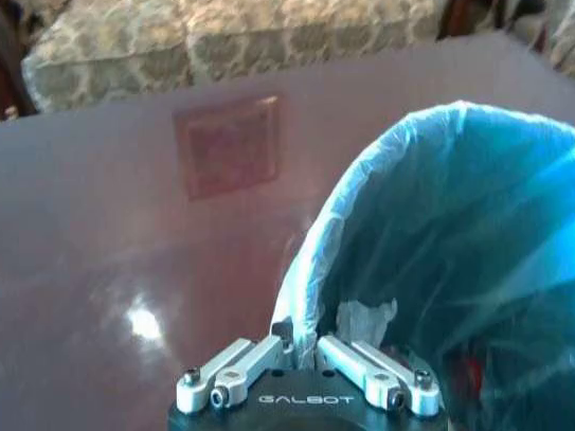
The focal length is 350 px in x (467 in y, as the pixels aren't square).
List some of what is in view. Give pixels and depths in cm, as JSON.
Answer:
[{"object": "white bag", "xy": [432, 222], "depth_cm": 28.5}]

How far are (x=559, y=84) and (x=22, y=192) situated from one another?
1.364 m

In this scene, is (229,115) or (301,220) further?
(229,115)

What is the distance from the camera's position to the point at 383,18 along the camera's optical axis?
137.7cm

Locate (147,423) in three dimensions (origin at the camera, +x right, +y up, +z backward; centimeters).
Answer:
(-18.0, -20.0, -43.5)

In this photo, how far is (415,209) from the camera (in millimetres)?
273

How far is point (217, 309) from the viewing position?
1.751 ft

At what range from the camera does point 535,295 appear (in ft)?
0.902

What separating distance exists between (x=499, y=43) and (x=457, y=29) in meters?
0.458

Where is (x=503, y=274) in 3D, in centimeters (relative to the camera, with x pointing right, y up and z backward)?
(17.8, -3.7, -28.8)

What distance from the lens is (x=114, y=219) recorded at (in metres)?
0.632

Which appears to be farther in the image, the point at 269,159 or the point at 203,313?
the point at 269,159

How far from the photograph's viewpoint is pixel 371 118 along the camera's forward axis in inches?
34.11

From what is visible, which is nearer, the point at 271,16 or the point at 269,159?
the point at 269,159

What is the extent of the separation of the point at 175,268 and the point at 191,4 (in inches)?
38.25

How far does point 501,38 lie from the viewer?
1.167 m

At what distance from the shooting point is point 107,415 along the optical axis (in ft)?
1.434

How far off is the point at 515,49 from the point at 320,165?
82.3cm
